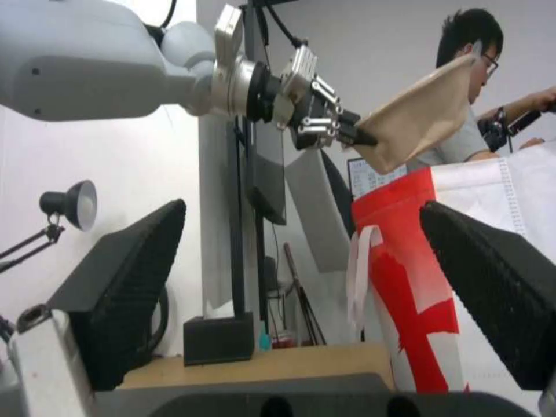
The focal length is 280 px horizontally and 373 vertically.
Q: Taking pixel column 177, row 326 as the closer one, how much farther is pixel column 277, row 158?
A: ~52.1 centimetres
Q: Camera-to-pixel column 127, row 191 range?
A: ~106.9 centimetres
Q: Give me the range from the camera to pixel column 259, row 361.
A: ~82.1 centimetres
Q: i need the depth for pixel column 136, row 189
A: ~106.4 centimetres
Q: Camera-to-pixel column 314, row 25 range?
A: ~374.2 centimetres
